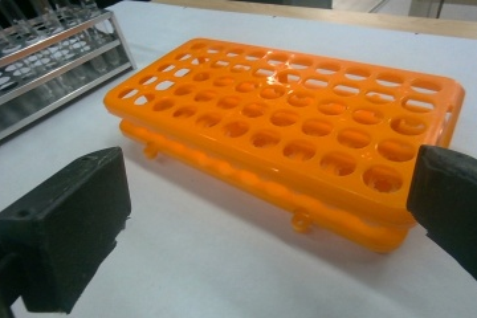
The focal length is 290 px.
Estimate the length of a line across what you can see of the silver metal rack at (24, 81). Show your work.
Real size ≈ 10.5 cm
Edges: (9, 28), (53, 108)
Size in pixels = √((53 − 9)² + (108 − 28)²) = 91 px
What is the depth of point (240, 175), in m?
0.19
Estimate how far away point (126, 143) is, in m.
0.27
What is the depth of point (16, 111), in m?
0.30
